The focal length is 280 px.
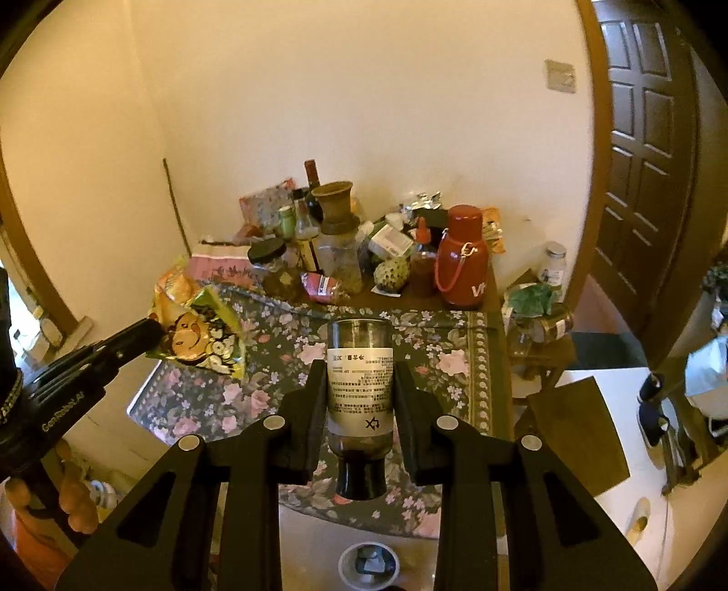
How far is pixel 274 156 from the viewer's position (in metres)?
0.765

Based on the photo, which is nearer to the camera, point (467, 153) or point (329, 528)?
point (467, 153)

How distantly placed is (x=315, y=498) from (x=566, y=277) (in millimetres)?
941

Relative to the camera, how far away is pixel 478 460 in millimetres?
58

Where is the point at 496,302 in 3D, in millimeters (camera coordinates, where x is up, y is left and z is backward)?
(-4, -289, -525)

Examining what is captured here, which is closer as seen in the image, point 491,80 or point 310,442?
point 310,442

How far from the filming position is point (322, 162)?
0.748m

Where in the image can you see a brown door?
(646,150)

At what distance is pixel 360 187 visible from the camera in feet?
2.532

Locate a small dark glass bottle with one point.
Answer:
(361, 387)

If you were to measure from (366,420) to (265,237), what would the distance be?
0.714 meters

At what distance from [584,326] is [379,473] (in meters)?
1.693

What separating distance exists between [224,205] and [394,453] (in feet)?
3.217

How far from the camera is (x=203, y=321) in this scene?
16.0 cm

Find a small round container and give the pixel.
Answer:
[369,566]

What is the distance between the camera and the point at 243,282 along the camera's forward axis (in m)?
0.664

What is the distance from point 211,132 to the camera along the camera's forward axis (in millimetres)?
742

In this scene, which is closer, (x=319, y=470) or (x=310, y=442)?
(x=310, y=442)

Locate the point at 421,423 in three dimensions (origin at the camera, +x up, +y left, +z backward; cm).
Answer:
(-3.7, -2.0, -7.7)

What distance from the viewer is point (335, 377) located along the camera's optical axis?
104 millimetres
